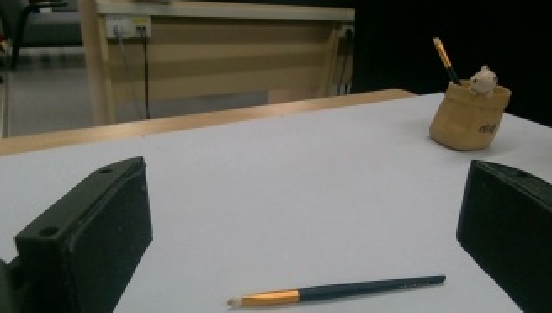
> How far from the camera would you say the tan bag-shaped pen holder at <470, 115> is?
0.460m
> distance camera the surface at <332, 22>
1.964m
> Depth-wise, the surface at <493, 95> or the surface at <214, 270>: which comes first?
the surface at <214, 270>
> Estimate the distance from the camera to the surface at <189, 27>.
1.585m
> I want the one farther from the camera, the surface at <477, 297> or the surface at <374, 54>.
the surface at <374, 54>
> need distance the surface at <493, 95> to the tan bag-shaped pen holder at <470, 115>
0.034m
